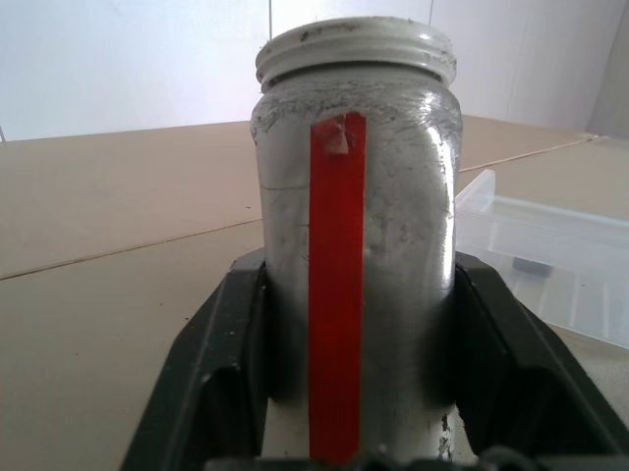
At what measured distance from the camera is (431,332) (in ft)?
0.232

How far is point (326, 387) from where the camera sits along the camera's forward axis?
68 mm

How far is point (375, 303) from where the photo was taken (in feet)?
0.220

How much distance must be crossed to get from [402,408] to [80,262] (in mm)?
185

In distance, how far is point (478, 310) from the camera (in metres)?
0.066

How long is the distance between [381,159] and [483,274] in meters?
0.031

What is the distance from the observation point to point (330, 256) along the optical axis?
0.215 feet

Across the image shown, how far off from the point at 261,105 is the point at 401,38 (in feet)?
0.092

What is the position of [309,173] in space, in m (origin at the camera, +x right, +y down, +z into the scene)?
(-0.001, -0.011, 0.067)

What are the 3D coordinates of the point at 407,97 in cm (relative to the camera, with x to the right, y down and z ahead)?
(1.6, -2.4, 6.6)

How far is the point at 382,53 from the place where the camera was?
0.066m

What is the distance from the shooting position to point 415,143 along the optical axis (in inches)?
2.59

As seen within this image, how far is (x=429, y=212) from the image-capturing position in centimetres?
6.7

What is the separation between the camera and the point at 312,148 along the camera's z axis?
66mm

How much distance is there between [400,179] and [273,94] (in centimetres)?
2.9

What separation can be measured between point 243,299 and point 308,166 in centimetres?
2.6

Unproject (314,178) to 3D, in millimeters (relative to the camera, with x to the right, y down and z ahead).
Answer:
(0, -10, 66)

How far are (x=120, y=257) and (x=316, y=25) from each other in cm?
17.3
